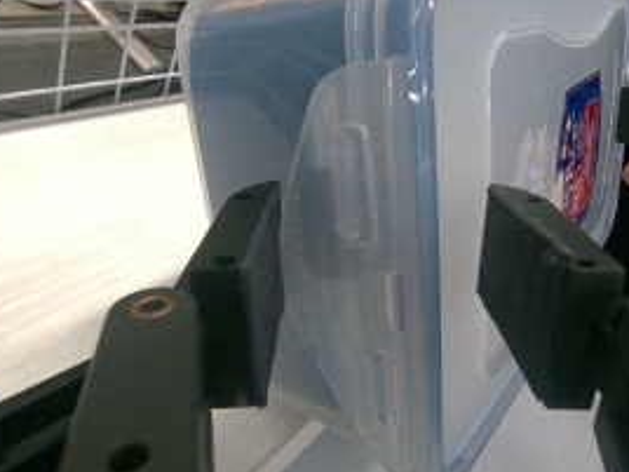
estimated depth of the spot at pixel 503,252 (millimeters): 100
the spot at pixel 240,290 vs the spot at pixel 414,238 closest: spot at pixel 240,290
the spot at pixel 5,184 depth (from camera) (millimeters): 413
